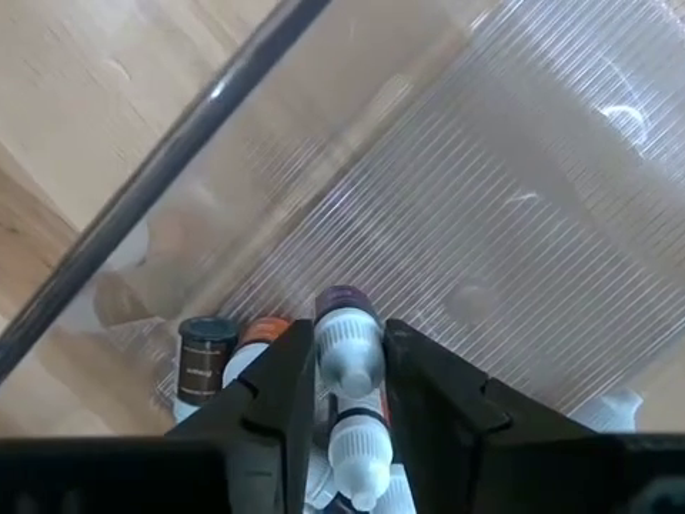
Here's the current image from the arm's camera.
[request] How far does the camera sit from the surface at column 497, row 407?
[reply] It's roughly 6.6 centimetres from the lens.
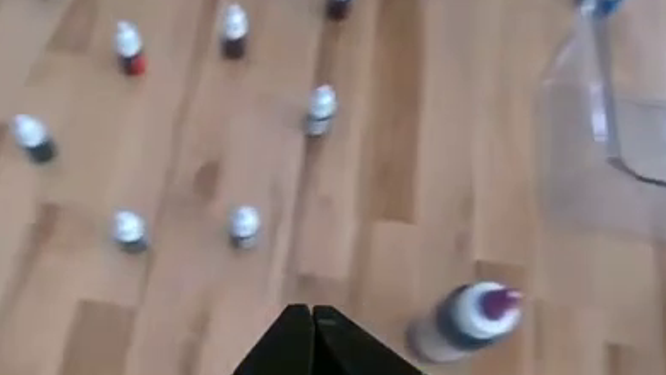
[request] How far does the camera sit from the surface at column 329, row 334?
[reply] It's roughly 9.0 centimetres from the lens.
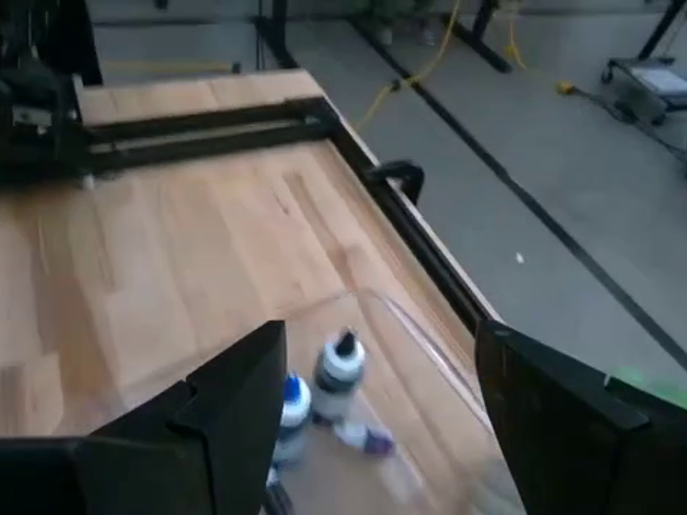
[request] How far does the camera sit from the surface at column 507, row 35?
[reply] It's roughly 327.9 centimetres from the lens.
